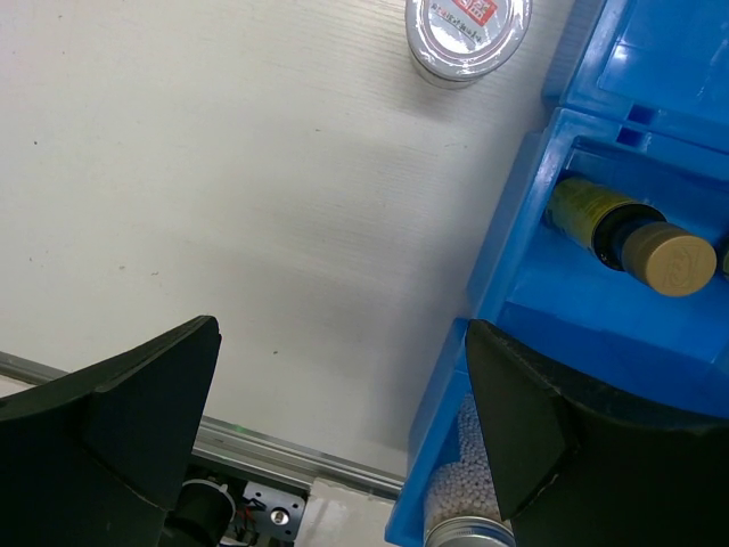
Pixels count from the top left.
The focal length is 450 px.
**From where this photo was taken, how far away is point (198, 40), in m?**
0.328 m

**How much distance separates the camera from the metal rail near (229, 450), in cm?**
46.6 cm

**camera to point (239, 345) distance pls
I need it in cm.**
41.4 cm

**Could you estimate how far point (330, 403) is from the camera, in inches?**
16.6 in

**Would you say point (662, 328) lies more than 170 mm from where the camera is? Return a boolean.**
True

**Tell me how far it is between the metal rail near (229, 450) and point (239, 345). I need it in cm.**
13.1 cm

